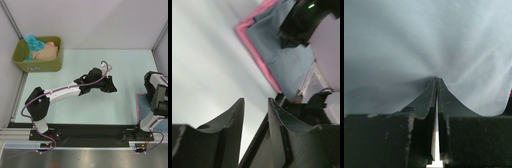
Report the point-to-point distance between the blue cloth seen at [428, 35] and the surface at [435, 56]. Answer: 26 millimetres.
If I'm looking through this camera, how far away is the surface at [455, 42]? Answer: 176 millimetres.
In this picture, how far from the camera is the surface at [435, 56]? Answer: 169 millimetres.
